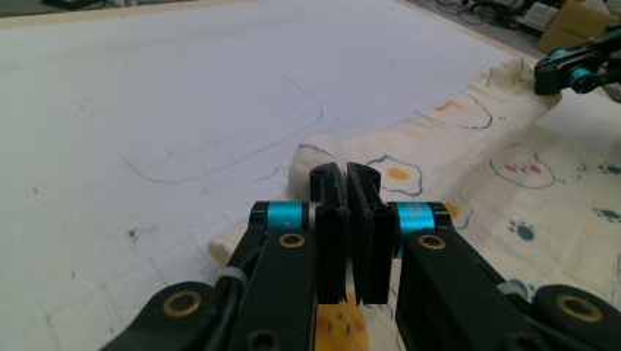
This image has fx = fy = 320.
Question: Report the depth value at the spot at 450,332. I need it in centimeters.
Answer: 5.2

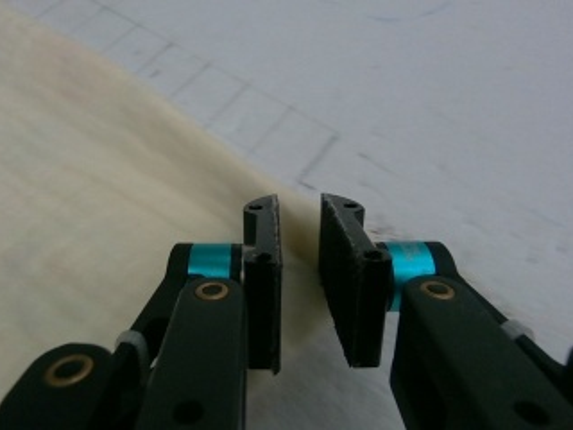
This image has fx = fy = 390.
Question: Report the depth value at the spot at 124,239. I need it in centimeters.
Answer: 11.6

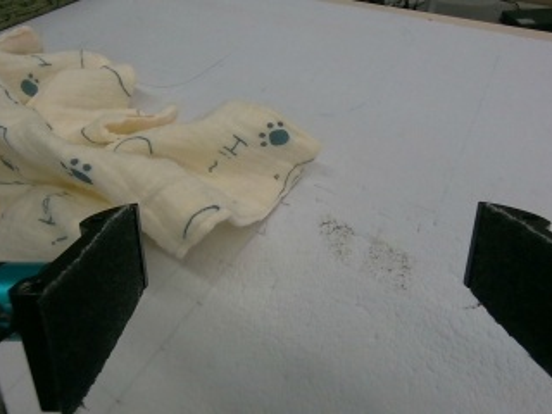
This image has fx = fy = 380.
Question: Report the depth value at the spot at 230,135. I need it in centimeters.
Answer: 20.3

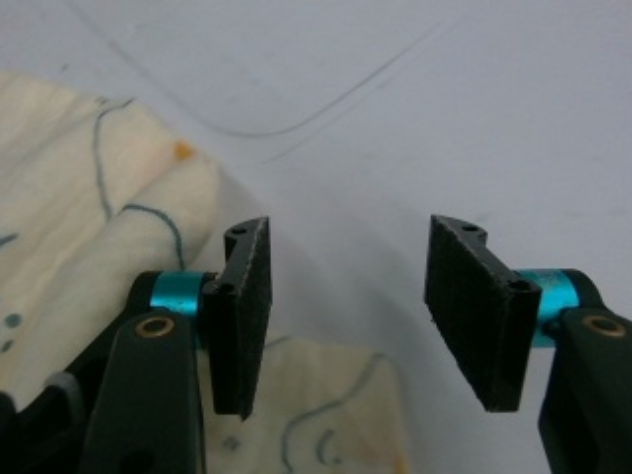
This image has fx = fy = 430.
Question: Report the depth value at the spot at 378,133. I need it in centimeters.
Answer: 14.3

